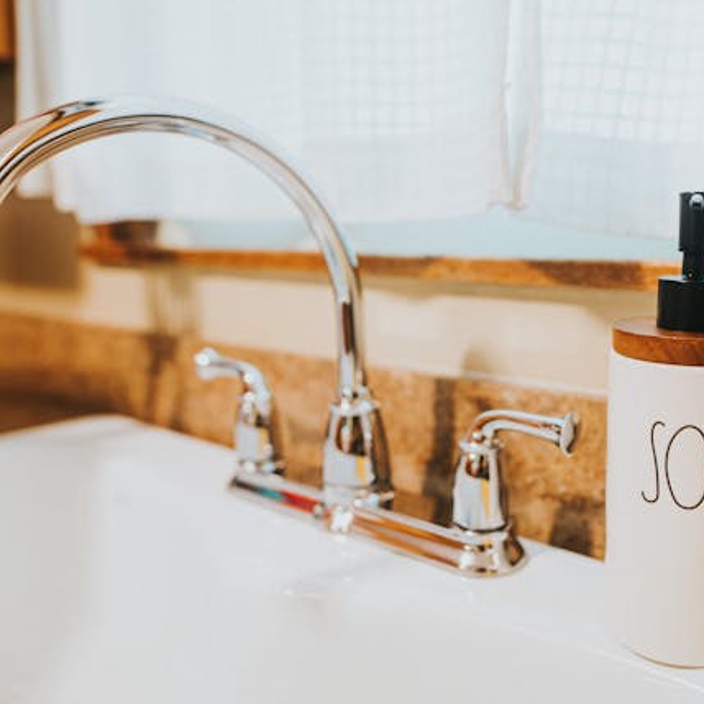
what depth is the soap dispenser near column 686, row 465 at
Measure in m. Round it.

0.37 m

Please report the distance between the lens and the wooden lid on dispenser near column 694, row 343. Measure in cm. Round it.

36 cm

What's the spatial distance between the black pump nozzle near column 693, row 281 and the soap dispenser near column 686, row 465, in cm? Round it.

7 cm

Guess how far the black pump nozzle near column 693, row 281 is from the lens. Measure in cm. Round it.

38 cm

